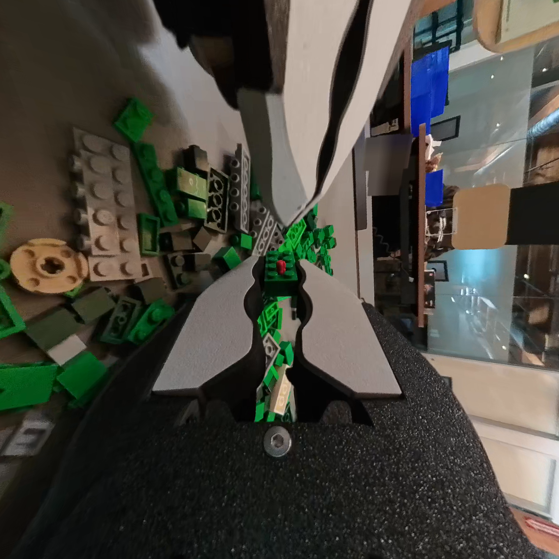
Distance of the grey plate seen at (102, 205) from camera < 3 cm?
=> No
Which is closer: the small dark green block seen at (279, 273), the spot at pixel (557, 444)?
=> It's the small dark green block seen at (279, 273).
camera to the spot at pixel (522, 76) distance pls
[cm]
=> 257.7 cm.
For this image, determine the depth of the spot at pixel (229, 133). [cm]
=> The spot at pixel (229, 133) sits about 13.7 cm away.
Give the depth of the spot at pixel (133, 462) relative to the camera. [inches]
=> Depth: 1.8 in.
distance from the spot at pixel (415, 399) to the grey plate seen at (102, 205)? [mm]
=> Best guess: 108 mm.
